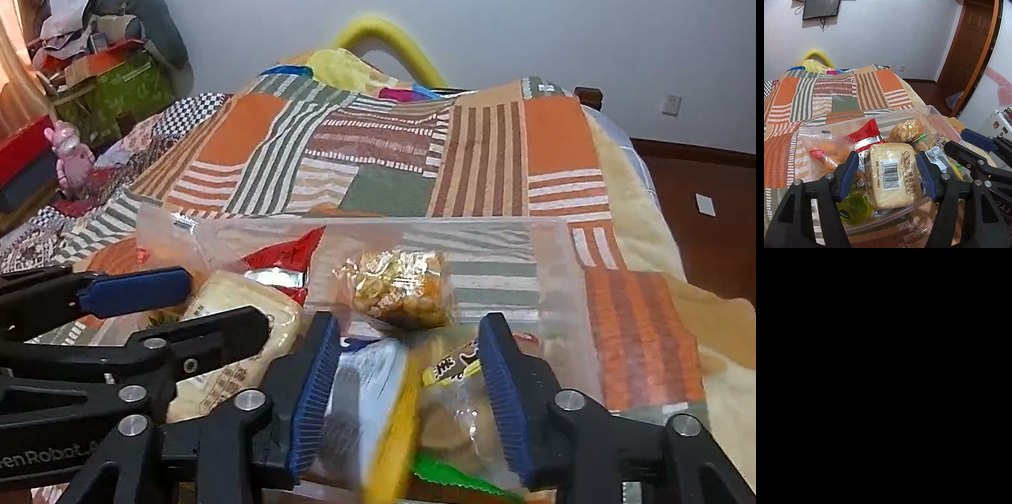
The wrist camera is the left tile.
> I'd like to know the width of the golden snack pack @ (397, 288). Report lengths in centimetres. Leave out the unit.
5.1
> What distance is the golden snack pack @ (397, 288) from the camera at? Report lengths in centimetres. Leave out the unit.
18.9
